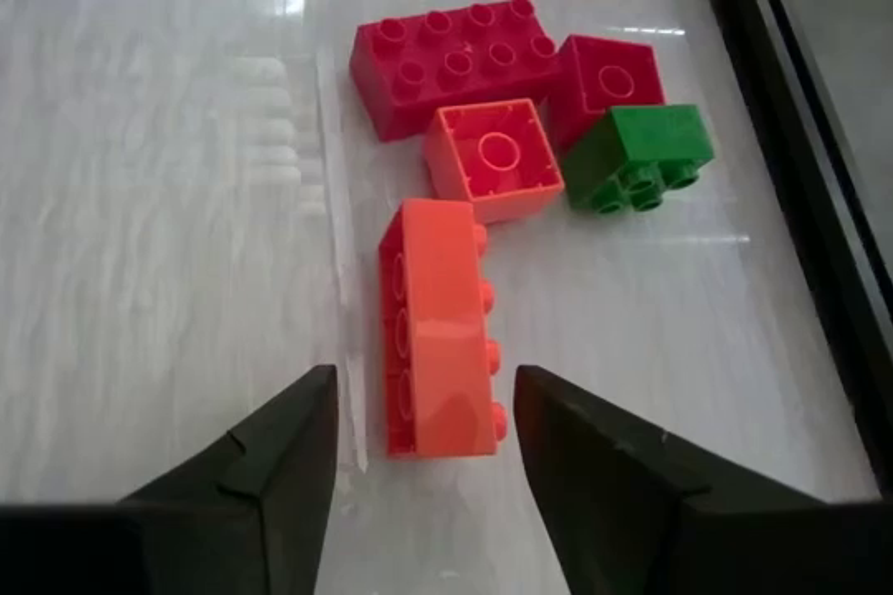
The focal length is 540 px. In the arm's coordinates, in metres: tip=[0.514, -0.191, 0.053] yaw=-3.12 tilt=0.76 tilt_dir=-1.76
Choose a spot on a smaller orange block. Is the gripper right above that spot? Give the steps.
Smaller orange block: pixel (500, 157)
Where the gripper would land: (393, 418)
Gap right in the image ~ 0.034 m
Gap up in the image ~ 0.080 m
Image right, in the arm's axes = (cos(yaw), sin(yaw)) = (cos(-3.12), sin(-3.12)) = (-1.000, -0.022)
Image up, in the arm's axes = (-sin(yaw), cos(yaw)) = (0.022, -1.000)
Move = gap right * image right + gap up * image up = 0.034 * (-1.000, -0.022) + 0.080 * (0.022, -1.000) = (-0.032, -0.081) m
New position = tip + move = (0.514, -0.191) + (-0.032, -0.081) = (0.482, -0.272) m
Length of the move = sqrt((-0.032)**2 + (-0.081)**2) = 0.087 m
Lined up (within 0.02 m)? 0.087 >= 0.02, so no
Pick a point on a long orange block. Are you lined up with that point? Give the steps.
Long orange block: pixel (439, 337)
Where the gripper would land: (393, 418)
Gap right in the image ~ 0.008 m
Gap up in the image ~ 0.018 m
Image right, in the arm's axes = (cos(yaw), sin(yaw)) = (cos(-3.12), sin(-3.12)) = (-1.000, -0.022)
Image up, in the arm's axes = (-sin(yaw), cos(yaw)) = (0.022, -1.000)
Move = gap right * image right + gap up * image up = 0.008 * (-1.000, -0.022) + 0.018 * (0.022, -1.000) = (-0.008, -0.018) m
New position = tip + move = (0.514, -0.191) + (-0.008, -0.018) = (0.506, -0.209) m
Length of the move = sqrt((-0.008)**2 + (-0.018)**2) = 0.01970 m
Lined up (within 0.02 m)? 0.01970 < 0.02, so yes
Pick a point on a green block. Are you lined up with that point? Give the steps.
Green block: pixel (640, 157)
Where the gripper would land: (393, 418)
Gap right in the image ~ 0.074 m
Gap up in the image ~ 0.077 m
Image right, in the arm's axes = (cos(yaw), sin(yaw)) = (cos(-3.12), sin(-3.12)) = (-1.000, -0.022)
Image up, in the arm's axes = (-sin(yaw), cos(yaw)) = (0.022, -1.000)
Move = gap right * image right + gap up * image up = 0.074 * (-1.000, -0.022) + 0.077 * (0.022, -1.000) = (-0.072, -0.079) m
New position = tip + move = (0.514, -0.191) + (-0.072, -0.079) = (0.442, -0.270) m
Length of the move = sqrt((-0.072)**2 + (-0.079)**2) = 0.107 m
Lined up (within 0.02 m)? 0.107 >= 0.02, so no
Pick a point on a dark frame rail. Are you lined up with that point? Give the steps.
Dark frame rail: pixel (819, 182)
Where the gripper would land: (393, 418)
Gap right in the image ~ 0.170 m
Gap up in the image ~ 0.095 m
Image right, in the arm's axes = (cos(yaw), sin(yaw)) = (cos(-3.12), sin(-3.12)) = (-1.000, -0.022)
Image up, in the arm's axes = (-sin(yaw), cos(yaw)) = (0.022, -1.000)
Move = gap right * image right + gap up * image up = 0.170 * (-1.000, -0.022) + 0.095 * (0.022, -1.000) = (-0.168, -0.099) m
New position = tip + move = (0.514, -0.191) + (-0.168, -0.099) = (0.346, -0.290) m
Length of the move = sqrt((-0.168)**2 + (-0.099)**2) = 0.195 m
Lined up (within 0.02 m)? 0.195 >= 0.02, so no
